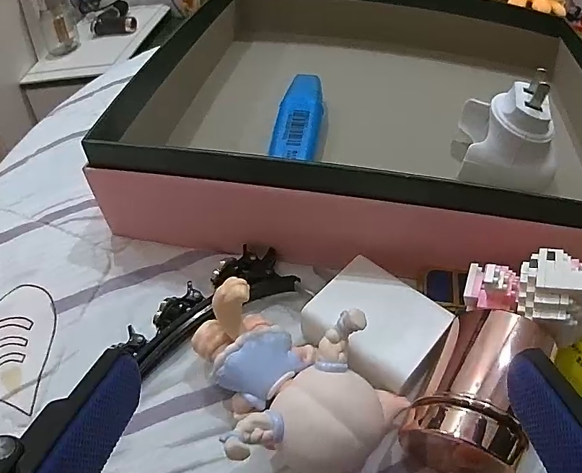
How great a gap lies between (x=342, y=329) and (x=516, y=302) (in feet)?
0.213

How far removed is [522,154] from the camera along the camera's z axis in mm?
204

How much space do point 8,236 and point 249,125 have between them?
16.3 centimetres

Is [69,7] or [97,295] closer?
[97,295]

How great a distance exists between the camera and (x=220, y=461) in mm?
149

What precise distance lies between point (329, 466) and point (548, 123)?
189mm

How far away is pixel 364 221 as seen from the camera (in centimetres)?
18.0

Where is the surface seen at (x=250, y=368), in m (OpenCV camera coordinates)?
(-0.015, 0.047, 0.152)

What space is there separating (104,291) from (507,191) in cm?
18.2

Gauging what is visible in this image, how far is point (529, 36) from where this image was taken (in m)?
0.303

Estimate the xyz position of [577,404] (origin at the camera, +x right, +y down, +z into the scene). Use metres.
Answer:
(0.061, 0.037, 0.076)

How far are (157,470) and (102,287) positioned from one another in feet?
0.301

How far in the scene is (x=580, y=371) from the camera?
15.2 centimetres

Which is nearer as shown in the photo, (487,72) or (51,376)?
(51,376)

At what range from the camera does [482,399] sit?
4.99 inches

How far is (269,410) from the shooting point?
0.456 ft

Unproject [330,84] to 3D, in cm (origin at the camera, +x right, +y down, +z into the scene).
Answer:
(2.7, -10.8, 30.3)

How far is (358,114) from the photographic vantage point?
10.97 inches

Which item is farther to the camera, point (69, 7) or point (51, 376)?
point (69, 7)

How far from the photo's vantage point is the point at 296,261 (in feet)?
0.678

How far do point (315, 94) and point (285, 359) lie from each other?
169 millimetres

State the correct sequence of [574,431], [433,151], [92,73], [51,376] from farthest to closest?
[92,73] > [433,151] > [51,376] > [574,431]

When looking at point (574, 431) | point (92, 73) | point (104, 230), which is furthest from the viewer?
point (92, 73)
